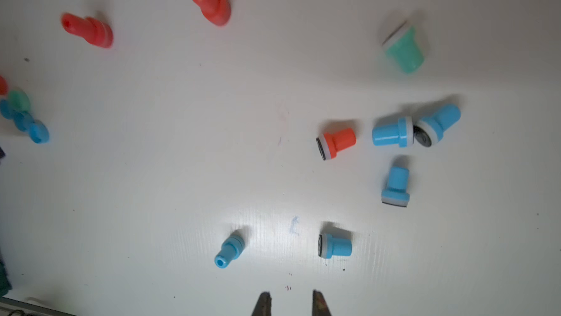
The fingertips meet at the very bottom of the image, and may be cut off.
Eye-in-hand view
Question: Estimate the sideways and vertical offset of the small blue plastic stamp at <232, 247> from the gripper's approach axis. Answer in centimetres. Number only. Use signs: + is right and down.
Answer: -7.5, 9.6

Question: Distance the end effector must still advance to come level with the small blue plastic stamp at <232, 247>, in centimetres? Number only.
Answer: 14.5

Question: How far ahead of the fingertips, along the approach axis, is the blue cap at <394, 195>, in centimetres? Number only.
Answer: 12.1

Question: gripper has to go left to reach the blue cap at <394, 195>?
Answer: No

